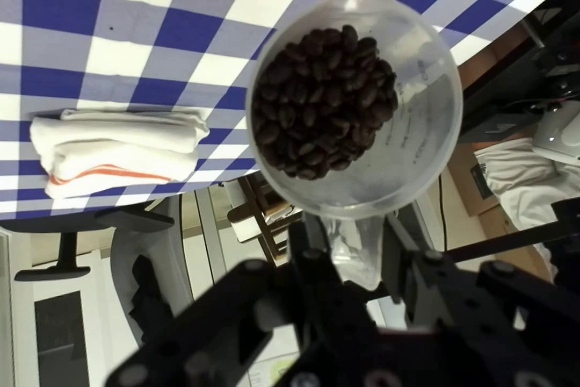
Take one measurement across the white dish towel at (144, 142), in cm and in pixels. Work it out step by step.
Actual size ≈ 15.7 cm
Edge pixels: (41, 157), (208, 133)
Size in the image = √((208 − 41)² + (157 − 133)²) = 169 px
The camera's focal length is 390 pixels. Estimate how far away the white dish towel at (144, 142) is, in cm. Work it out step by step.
Distance from the camera = focal length × actual size / size in the image = 390 × 15.7 / 169 = 36.2 cm
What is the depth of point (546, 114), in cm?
60.2
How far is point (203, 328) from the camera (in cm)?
9.5
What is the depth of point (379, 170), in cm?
19.3
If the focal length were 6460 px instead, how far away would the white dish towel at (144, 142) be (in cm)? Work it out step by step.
Distance from the camera = focal length × actual size / size in the image = 6460 × 15.7 / 169 = 600.1 cm
